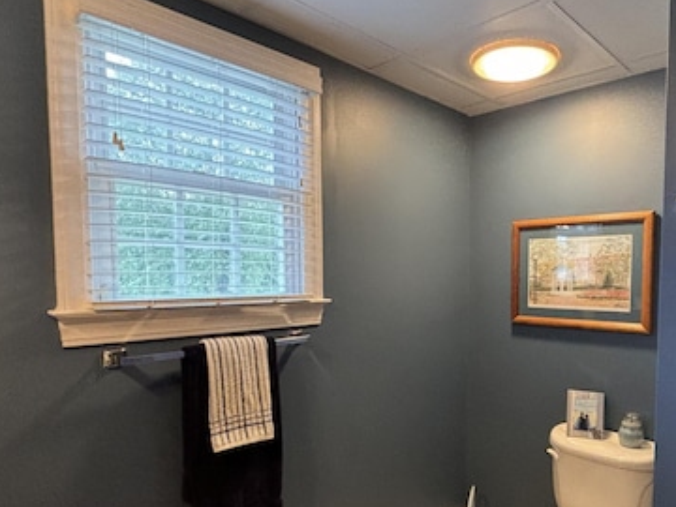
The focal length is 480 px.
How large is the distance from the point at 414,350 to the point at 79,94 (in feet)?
5.11

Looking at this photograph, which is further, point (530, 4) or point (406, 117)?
point (406, 117)

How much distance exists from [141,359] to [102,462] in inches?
12.6

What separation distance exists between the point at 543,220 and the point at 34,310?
193 centimetres

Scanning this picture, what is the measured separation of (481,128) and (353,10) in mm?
1087

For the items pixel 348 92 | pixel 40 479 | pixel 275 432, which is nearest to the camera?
pixel 40 479

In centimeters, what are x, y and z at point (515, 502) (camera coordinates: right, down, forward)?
(92, 128, 220)

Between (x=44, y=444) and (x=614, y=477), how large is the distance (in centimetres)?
190

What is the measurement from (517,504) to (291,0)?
237 centimetres

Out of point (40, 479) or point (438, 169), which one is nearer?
point (40, 479)

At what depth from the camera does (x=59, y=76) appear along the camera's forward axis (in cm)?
147

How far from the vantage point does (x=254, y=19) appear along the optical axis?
1825 millimetres

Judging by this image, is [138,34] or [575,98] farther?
[575,98]

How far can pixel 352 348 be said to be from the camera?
6.64 feet

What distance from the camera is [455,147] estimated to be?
2.46 m

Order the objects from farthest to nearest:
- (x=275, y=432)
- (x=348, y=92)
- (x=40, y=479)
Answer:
(x=348, y=92) > (x=275, y=432) > (x=40, y=479)

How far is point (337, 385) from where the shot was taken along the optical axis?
77.5 inches

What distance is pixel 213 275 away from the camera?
1.69 meters

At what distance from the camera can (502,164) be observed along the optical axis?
7.81 feet

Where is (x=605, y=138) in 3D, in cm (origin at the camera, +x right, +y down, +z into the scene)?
(119, -50, 198)

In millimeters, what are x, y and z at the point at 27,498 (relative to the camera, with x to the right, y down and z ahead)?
(-785, 651, 1357)

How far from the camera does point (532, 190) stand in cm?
223

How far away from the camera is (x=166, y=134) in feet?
5.33
